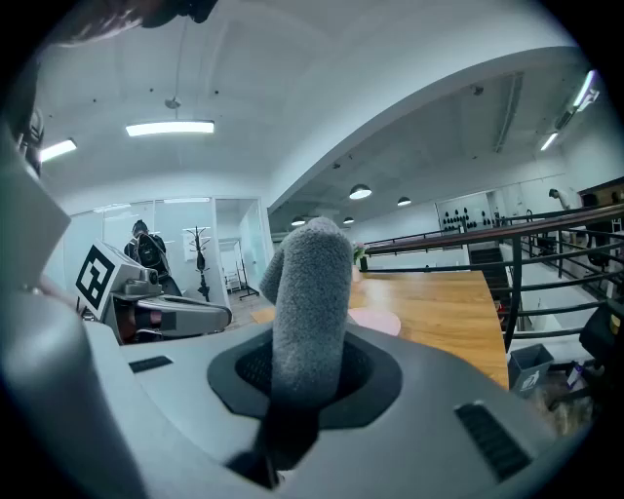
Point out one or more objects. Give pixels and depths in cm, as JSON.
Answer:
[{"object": "cloth", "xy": [310, 310], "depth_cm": 6.3}, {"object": "plate", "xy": [378, 320], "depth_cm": 49.4}]

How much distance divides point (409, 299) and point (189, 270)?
3147mm

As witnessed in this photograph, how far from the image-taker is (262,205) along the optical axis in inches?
126.84

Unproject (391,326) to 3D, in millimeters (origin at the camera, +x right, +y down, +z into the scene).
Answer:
(273, 271, 428)

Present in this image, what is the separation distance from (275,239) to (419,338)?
18.303ft

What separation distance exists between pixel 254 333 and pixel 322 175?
4677mm

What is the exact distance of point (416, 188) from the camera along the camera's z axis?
466.2 centimetres

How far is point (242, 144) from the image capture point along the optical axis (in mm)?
2666

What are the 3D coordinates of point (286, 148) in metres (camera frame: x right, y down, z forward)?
(-0.494, -1.923, 2.552)

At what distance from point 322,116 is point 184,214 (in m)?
2.90

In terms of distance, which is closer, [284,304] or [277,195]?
[284,304]

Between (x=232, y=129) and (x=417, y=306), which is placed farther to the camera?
(x=232, y=129)

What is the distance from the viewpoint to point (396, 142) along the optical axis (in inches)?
112.97

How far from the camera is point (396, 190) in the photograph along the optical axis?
199.82 inches

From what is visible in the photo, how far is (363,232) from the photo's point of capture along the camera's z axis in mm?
6391

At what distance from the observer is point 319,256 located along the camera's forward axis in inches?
2.72

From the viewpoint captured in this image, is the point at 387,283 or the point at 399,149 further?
the point at 399,149

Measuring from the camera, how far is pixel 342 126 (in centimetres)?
142.3
